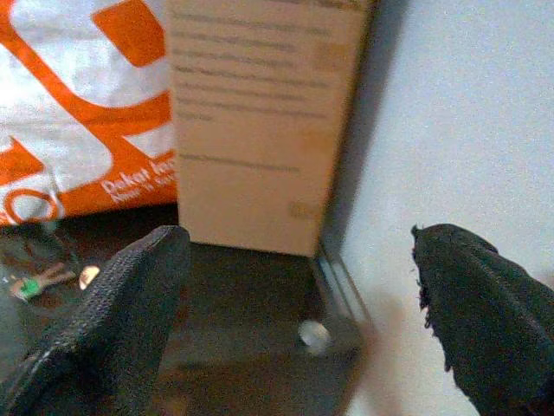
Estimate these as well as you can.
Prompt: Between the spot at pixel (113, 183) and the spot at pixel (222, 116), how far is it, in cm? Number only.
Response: 17.5

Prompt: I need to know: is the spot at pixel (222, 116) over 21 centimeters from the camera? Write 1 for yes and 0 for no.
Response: 1

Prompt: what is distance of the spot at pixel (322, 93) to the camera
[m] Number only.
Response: 0.314

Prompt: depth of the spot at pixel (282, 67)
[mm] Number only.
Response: 305

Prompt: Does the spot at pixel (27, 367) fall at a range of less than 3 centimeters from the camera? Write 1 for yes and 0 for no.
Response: 0

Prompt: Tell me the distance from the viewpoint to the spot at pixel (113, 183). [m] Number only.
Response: 0.414

